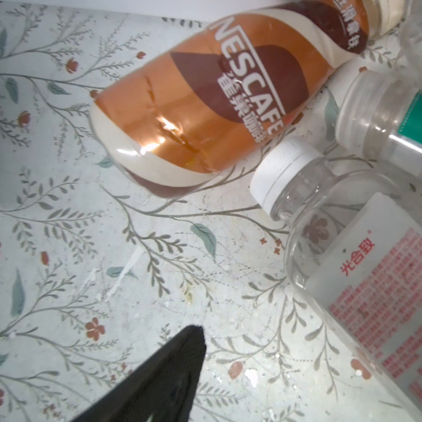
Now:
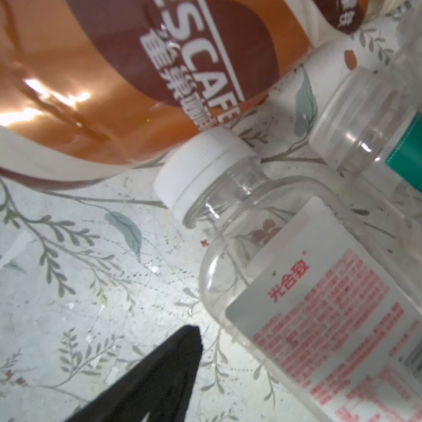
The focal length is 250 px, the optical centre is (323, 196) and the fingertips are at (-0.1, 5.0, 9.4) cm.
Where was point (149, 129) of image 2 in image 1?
[223, 142]
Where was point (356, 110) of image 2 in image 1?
[366, 100]
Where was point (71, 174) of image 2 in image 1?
[176, 179]
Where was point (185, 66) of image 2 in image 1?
[244, 93]
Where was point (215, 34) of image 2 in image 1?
[262, 68]
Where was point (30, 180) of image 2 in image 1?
[156, 187]
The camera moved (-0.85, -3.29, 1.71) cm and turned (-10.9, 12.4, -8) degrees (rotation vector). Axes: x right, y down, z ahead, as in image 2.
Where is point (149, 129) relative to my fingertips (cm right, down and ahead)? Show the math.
In image 1: (223, 142)
Lens distortion: small
Without the rotation = (223, 142) rotated by (10.9, -12.4, 8) degrees = (157, 58)
Disparity in y = 58 - 129 = -71 px
Pixels from centre = 58 - 196 = -138 px
Depth = (focal length * move down - pixels from centre * move ahead) / disparity = (250 * (-3.29) - (-138) * 1.71) / (-71) = (-822.5 - (-235.98)) / (-71) = -586.52 / (-71) = 8.3 cm
Right of the camera = (x - centre x) * depth / focal length = (149 - 323) * 8.3 / 250 = -5.8 cm
Down from the camera = (y - centre y) * depth / focal length = (129 - 196) * 8.3 / 250 = -2.2 cm
From the fingertips = (right, down, depth) - fingertips = (-5.8, -2.2, 8.3) - (-0.1, 5.0, 9.4) = (-5.7, -7.2, -1.1) cm
Between the fingers? no
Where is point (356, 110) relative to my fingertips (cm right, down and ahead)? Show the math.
In image 1: (366, 100)
Lens distortion: small
Without the rotation = (366, 100) rotated by (10.9, -12.4, 8) degrees = (330, 47)
Disparity in y = 47 - 110 = -63 px
Pixels from centre = 47 - 196 = -149 px
Depth = (focal length * move down - pixels from centre * move ahead) / disparity = (250 * (-3.29) - (-149) * 1.71) / (-63) = (-822.5 - (-254.79)) / (-63) = -567.71 / (-63) = 9.0 cm
Right of the camera: about 1.2 cm
Down from the camera: about -2.9 cm
From the fingertips = (right, down, depth) - fingertips = (1.2, -2.9, 9.0) - (-0.1, 5.0, 9.4) = (1.3, -7.9, -0.4) cm
Between the fingers? no
